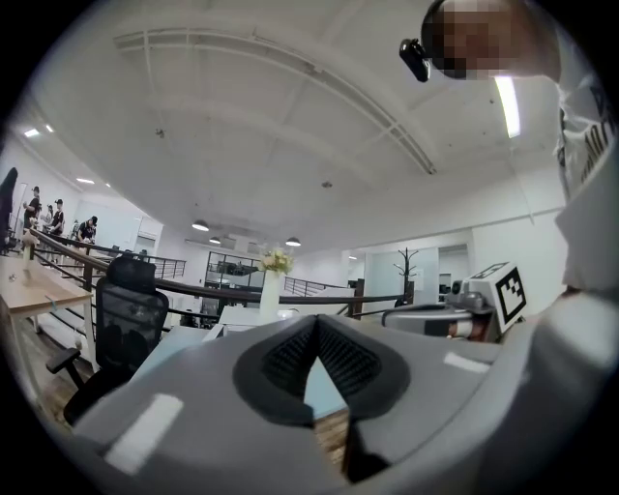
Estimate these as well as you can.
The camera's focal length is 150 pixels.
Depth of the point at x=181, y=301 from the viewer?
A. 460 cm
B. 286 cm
A
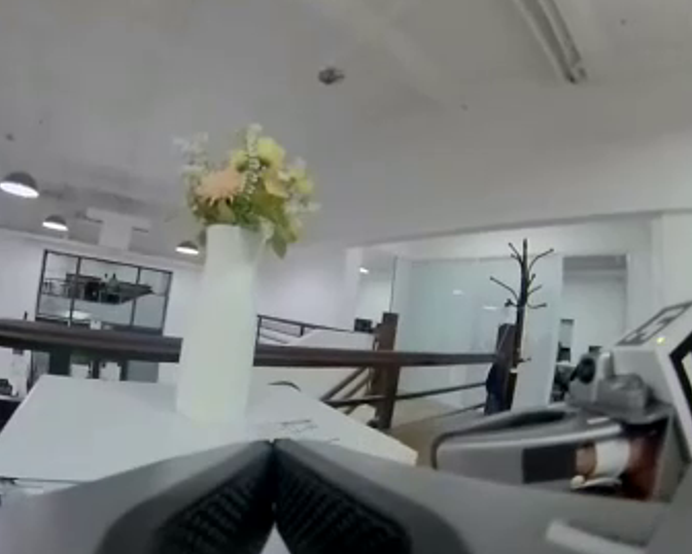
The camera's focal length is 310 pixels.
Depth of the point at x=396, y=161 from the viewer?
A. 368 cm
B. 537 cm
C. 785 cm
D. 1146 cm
A
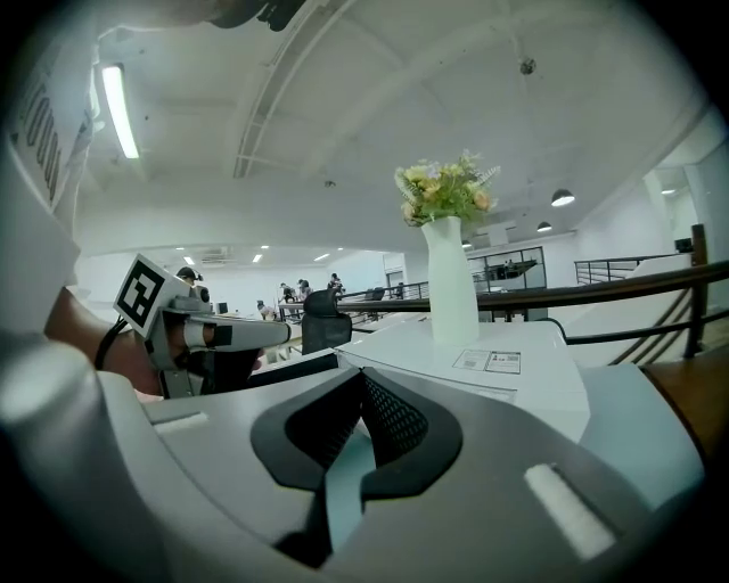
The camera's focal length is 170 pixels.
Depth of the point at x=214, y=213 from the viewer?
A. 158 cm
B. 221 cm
B
